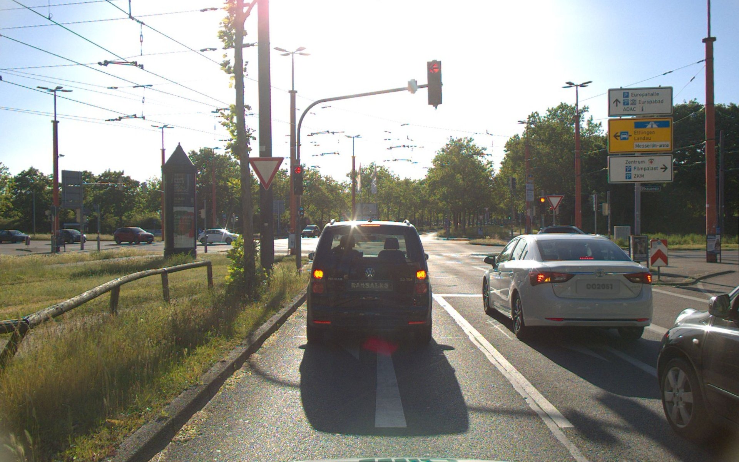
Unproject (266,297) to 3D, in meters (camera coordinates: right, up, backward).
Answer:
(-2.13, -1.31, -12.18)

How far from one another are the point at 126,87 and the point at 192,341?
686 inches

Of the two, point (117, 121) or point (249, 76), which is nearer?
point (249, 76)

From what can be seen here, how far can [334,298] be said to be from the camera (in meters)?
7.97

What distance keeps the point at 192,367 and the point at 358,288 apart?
8.13ft

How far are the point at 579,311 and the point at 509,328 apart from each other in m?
1.91

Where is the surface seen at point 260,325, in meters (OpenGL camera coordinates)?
(-1.69, -1.38, -9.13)

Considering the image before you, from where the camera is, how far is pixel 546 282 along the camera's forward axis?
830 centimetres

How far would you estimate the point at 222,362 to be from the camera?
6.57 meters

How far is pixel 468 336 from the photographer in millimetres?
8993

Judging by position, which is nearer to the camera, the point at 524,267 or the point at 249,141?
the point at 524,267

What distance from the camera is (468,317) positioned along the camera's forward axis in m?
10.9

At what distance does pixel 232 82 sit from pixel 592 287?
313 inches

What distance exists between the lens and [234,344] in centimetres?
749

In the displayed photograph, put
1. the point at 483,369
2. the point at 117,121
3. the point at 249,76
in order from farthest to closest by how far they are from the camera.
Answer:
the point at 117,121 > the point at 249,76 > the point at 483,369

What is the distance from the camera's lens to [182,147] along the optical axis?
1199 inches

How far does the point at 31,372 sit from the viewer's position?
4.58 meters

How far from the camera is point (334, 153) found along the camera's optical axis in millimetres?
32812

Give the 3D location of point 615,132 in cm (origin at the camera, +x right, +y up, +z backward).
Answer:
(866, 327, -2243)

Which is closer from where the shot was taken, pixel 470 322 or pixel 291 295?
pixel 470 322

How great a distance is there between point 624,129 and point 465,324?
50.1 feet

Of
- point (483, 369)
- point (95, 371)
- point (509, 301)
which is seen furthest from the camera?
point (509, 301)

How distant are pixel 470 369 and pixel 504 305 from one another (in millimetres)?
3644
